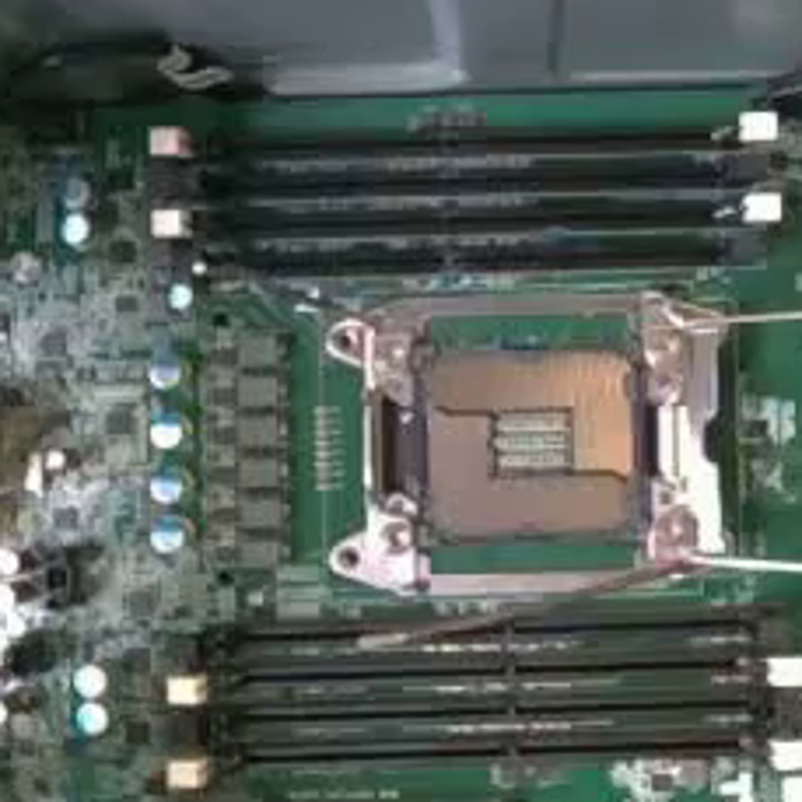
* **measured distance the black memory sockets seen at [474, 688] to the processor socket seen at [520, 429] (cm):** 6.7
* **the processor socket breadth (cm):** 8.6
